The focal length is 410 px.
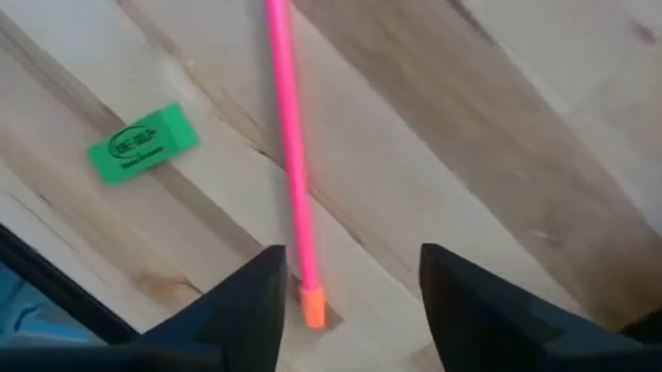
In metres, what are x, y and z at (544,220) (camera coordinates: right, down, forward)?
(0.092, 0.015, 0.178)

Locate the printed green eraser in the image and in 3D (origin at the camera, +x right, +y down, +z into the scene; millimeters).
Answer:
(141, 143), at (-84, -19, 178)

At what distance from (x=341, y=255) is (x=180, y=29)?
0.120 meters

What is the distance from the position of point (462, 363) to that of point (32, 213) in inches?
8.60

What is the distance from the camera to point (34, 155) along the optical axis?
192 millimetres

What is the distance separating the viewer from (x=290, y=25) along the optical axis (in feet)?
0.528

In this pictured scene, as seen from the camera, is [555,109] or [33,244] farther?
[33,244]

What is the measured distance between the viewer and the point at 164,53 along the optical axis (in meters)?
0.169

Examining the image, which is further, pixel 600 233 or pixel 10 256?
pixel 10 256

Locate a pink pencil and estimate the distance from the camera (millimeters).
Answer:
(284, 115), 170 millimeters

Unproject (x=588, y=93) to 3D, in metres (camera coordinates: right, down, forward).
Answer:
(0.098, -0.035, 0.159)

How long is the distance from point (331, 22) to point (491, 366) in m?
0.132

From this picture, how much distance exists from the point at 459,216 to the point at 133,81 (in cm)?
15.4

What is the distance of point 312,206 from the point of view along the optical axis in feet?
0.611

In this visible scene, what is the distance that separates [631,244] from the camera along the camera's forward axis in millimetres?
177

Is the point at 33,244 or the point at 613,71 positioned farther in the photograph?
the point at 33,244

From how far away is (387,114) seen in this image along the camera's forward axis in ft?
0.555

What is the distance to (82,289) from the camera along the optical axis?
0.712ft

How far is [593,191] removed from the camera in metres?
0.171
